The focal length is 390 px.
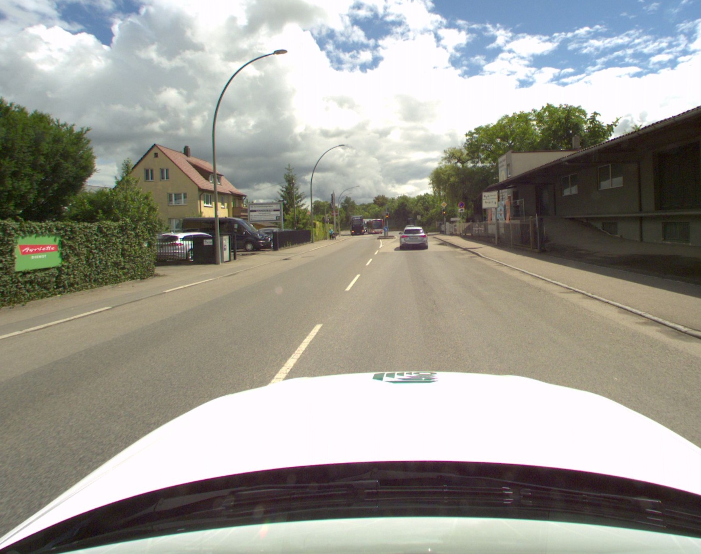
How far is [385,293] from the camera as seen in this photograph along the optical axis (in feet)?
29.5

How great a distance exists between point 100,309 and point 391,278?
6908mm

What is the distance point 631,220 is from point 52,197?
22178 mm

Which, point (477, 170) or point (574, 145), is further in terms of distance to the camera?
point (477, 170)

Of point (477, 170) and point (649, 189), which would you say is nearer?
point (649, 189)

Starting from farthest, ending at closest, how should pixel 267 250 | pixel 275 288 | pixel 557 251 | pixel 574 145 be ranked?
pixel 574 145
pixel 267 250
pixel 557 251
pixel 275 288

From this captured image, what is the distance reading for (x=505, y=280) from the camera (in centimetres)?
1048

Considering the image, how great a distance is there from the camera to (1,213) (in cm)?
968

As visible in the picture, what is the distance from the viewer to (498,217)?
26.6 m

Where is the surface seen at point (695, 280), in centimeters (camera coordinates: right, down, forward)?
(751, 12, 771)

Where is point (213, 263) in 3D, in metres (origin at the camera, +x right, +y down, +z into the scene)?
(-6.27, -0.74, 19.39)

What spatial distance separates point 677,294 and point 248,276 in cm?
1243

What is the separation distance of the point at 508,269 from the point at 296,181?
3902 cm

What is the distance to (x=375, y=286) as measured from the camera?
33.0ft

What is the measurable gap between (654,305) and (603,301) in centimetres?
96

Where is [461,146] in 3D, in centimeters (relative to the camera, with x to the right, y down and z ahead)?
(1610, -1837, 5292)

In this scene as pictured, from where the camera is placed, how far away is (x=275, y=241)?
29.0 meters

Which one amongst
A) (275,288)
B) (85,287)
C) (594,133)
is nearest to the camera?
(275,288)

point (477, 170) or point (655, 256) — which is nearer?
point (655, 256)

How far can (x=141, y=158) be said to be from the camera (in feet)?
147

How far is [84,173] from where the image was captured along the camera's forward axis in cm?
1131

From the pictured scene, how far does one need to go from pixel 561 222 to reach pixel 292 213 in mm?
26706

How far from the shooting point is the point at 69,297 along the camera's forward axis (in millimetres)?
11261
